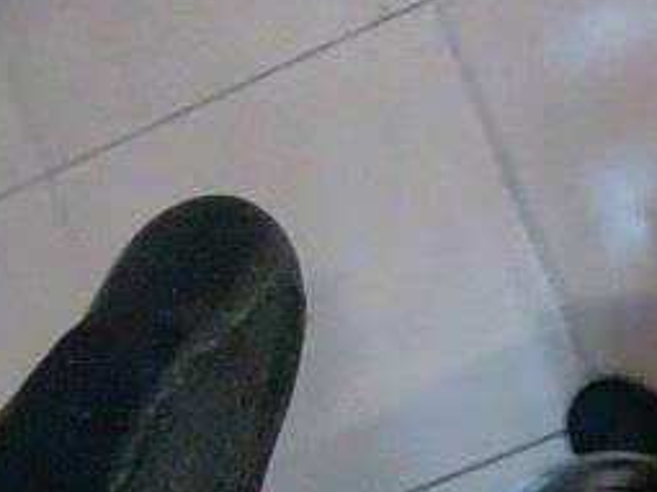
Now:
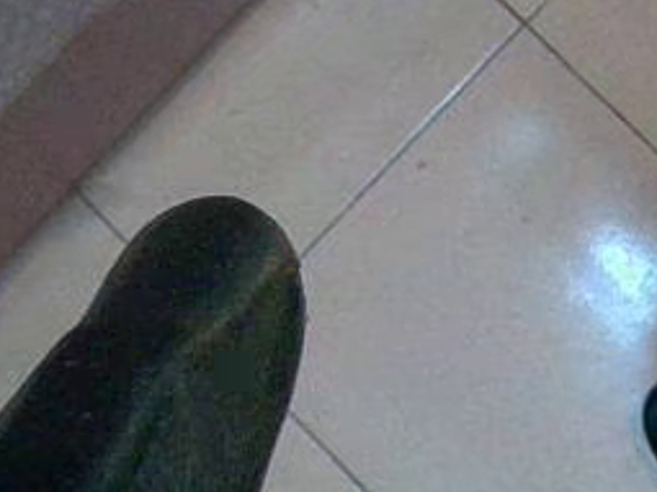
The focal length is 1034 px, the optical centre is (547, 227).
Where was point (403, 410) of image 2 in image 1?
[615, 148]
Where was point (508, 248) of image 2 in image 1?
out of view
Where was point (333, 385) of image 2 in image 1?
[555, 97]
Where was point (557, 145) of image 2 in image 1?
out of view
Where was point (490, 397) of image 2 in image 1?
out of view
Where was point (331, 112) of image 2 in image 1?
out of view
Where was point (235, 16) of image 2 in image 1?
out of view
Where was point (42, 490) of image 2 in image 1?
on the gripper
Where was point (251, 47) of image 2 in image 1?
out of view
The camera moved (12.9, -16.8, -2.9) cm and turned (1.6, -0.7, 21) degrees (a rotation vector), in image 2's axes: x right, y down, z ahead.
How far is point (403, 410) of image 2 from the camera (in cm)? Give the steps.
Same point in image 1: (615, 148)
Lens distortion: small
With the camera's turn undone = (615, 148) rotated by (-1.6, 0.7, -21) degrees = (600, 155)
Parallax in y = 155 − 410 = -255 px
Pixels from centre = 155 − 227 = -72 px
Depth = (focal length × move down − pixels from centre × move ahead) ÷ parallax = (1034 × (-16.8) − (-72) × (-2.9)) ÷ (-255) = (-17371.2 − 208.8) ÷ (-255) = -17580 ÷ (-255) = 68.9 cm
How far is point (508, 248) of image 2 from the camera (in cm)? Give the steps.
Same point in image 1: out of view, so can't triangulate
Depth by eye ≈ 67.2 cm
